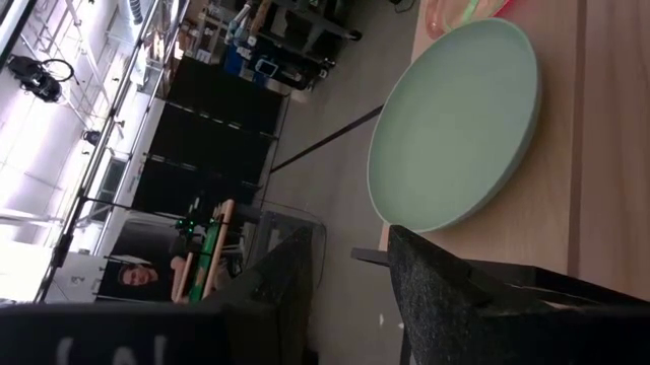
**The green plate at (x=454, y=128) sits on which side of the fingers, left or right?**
right

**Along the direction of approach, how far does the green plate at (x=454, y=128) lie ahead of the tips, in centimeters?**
around 20.9 centimeters

